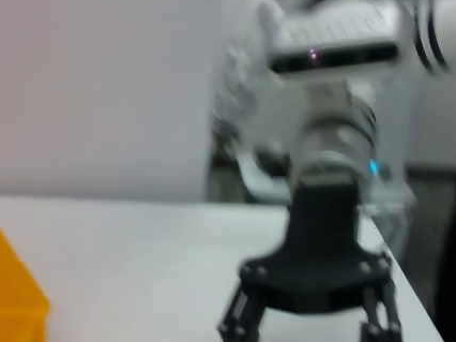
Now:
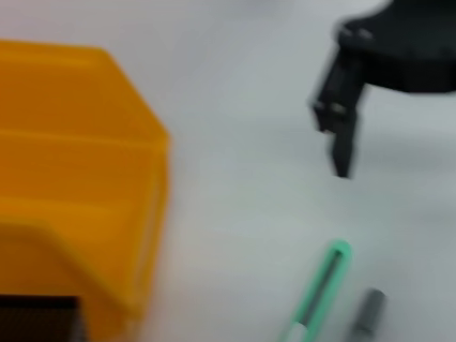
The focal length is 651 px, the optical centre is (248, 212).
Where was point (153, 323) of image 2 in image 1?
out of view
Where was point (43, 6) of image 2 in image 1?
out of view
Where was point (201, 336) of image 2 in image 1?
out of view
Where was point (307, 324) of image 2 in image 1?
out of view
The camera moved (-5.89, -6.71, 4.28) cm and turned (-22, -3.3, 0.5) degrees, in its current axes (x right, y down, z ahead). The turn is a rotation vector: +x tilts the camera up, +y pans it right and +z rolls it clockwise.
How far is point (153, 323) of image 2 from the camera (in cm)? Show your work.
Match in image 1: out of view, so can't triangulate
Depth ≈ 38.4 cm
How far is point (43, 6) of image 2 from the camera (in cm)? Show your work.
Match in image 1: out of view, so can't triangulate
Depth ≈ 60.4 cm
